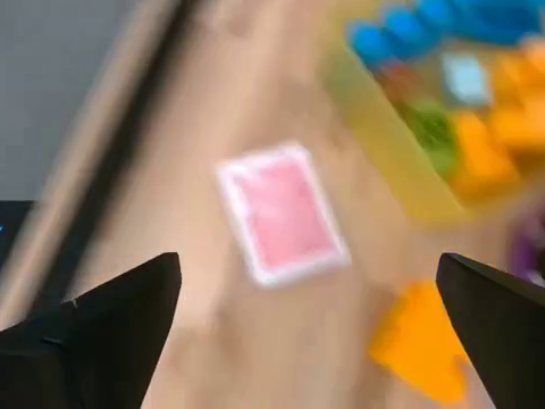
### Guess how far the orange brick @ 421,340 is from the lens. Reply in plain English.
About 230 mm.

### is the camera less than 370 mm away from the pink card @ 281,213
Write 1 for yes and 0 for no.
1

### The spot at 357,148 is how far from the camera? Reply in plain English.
Looks like 301 mm.

